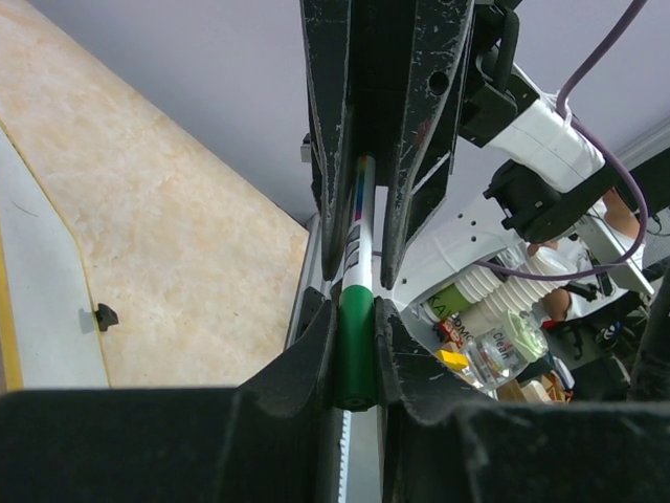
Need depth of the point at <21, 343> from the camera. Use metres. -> approximately 0.236 m
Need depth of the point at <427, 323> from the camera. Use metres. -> approximately 1.021 m
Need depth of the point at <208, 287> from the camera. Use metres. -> approximately 0.610 m
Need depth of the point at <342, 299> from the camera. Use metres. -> approximately 0.143 m
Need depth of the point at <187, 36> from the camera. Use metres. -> approximately 0.732 m
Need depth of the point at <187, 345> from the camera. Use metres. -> approximately 0.536 m
